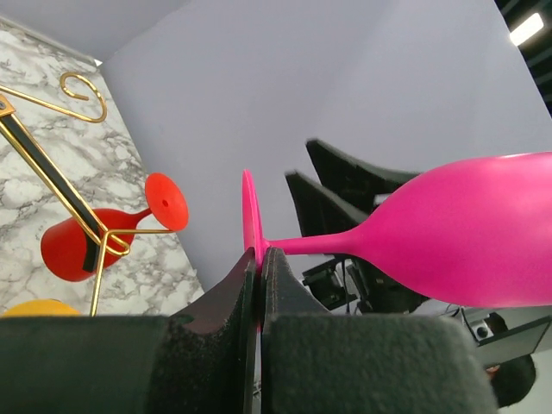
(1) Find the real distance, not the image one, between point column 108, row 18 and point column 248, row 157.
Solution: 494 mm.
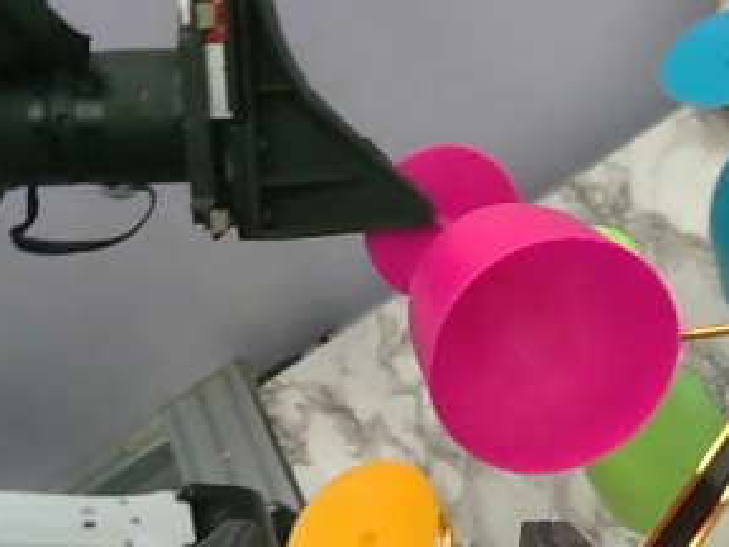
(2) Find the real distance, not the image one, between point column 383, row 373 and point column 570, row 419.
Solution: 548 mm.
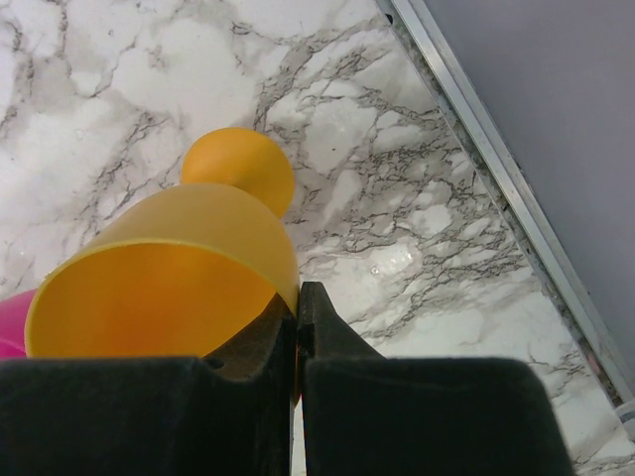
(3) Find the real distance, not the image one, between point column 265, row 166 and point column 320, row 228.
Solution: 72 mm.
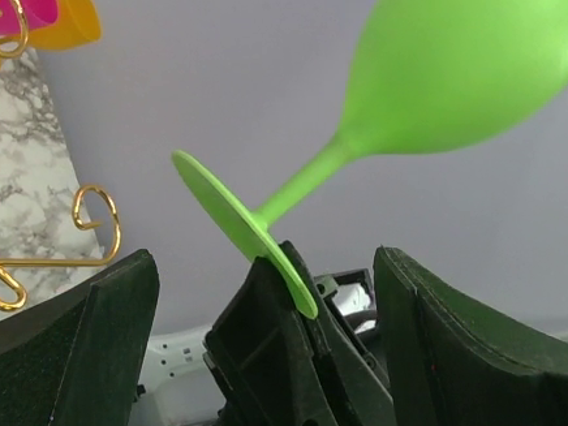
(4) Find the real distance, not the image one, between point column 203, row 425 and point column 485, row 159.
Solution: 683 mm.
